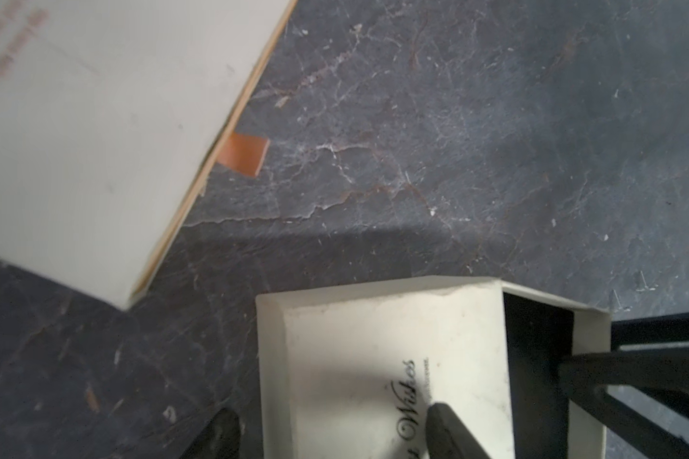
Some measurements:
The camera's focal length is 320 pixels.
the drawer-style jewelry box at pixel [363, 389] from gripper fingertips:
1.8 centimetres
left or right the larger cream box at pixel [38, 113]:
left
